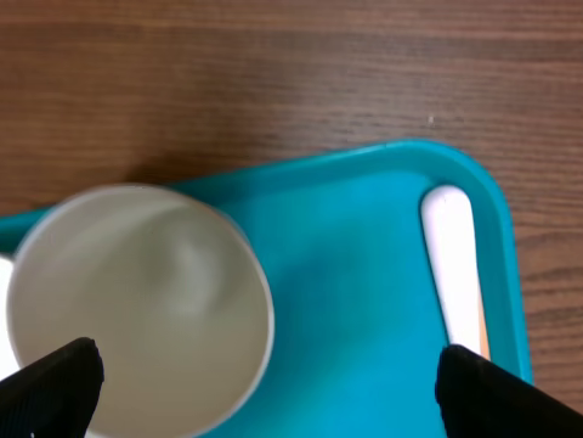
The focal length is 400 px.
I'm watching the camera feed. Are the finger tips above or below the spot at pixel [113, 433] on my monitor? above
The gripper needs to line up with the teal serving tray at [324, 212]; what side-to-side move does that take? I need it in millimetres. right 27
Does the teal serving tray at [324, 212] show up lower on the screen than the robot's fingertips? no
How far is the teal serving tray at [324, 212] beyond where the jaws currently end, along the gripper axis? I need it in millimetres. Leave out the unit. 105
